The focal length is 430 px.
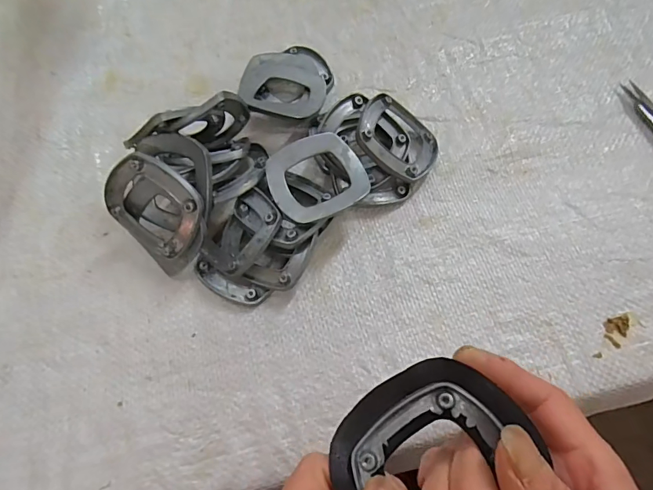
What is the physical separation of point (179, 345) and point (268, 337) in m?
0.06

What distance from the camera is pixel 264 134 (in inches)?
13.23

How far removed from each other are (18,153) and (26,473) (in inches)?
8.86

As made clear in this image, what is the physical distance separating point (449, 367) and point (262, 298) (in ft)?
0.45

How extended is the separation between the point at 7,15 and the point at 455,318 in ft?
1.49

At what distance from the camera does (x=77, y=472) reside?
249mm

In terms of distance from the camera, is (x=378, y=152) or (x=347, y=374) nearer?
(x=347, y=374)

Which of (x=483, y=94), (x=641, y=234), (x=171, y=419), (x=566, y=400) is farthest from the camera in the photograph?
(x=483, y=94)

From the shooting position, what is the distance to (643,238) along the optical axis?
28.8 cm

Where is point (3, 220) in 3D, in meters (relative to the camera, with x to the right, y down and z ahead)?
(-0.231, -0.017, 0.310)

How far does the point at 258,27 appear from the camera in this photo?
375 millimetres

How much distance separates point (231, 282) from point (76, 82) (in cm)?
21.6

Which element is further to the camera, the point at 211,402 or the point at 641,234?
the point at 641,234

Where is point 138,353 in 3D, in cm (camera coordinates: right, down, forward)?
(-11.9, 6.9, 27.4)

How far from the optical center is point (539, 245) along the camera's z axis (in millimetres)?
291

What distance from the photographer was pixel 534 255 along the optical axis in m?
0.29

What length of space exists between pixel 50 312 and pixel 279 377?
161 mm

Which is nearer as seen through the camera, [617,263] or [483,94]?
[617,263]

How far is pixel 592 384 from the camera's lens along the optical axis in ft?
0.85

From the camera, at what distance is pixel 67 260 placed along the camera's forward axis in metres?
0.30

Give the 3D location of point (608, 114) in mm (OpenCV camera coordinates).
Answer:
(211, -98, 324)

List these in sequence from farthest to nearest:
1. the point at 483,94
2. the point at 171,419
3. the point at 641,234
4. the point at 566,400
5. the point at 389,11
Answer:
the point at 389,11
the point at 483,94
the point at 641,234
the point at 171,419
the point at 566,400

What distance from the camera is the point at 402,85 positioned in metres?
0.34
